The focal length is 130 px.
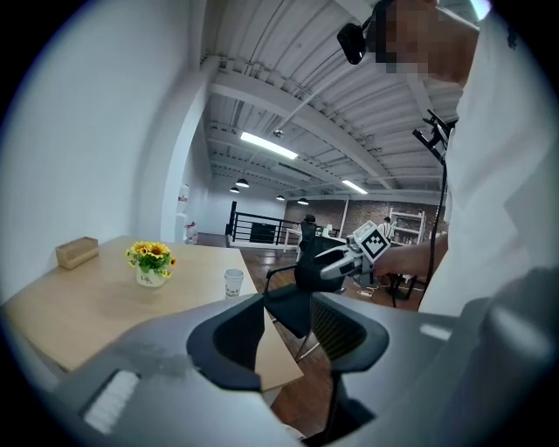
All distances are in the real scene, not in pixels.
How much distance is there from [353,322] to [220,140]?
3.899 meters

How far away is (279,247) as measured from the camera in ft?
13.064

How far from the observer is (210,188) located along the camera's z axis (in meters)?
4.623

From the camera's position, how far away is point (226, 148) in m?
3.605

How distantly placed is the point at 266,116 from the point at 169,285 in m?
2.859

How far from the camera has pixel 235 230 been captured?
3.479m

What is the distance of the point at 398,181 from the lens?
2969 millimetres

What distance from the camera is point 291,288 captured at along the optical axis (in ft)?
3.820

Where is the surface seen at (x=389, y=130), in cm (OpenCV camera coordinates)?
(181.3, -159.1, 155.0)

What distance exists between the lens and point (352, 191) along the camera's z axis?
440.5cm

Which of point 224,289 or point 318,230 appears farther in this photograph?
point 318,230

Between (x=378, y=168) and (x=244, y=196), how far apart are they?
4380 millimetres

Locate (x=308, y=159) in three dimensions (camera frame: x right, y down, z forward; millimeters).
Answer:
(776, -1895, 3519)

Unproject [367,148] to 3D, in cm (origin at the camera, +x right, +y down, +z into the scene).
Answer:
(180.3, -161.4, 227.1)

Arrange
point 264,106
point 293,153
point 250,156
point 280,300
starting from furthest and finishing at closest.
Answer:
1. point 250,156
2. point 293,153
3. point 264,106
4. point 280,300

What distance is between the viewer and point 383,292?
204.7 centimetres

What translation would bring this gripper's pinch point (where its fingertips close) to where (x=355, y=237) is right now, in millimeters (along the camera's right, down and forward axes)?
(183, -23, 203)

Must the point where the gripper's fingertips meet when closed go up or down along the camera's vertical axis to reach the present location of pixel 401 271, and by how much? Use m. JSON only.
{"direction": "down", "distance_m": 0.068}

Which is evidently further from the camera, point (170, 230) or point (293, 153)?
point (293, 153)

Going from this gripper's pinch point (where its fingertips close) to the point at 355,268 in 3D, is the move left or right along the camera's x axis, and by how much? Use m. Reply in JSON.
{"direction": "right", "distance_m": 0.173}

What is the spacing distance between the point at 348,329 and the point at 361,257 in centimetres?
27.2

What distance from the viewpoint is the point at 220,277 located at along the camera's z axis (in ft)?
1.961

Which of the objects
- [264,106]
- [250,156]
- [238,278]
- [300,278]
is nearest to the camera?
[238,278]

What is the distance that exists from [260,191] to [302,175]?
1749 mm

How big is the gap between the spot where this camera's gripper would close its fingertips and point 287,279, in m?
2.300

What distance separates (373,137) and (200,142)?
12.005 ft

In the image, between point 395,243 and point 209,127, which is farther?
point 395,243
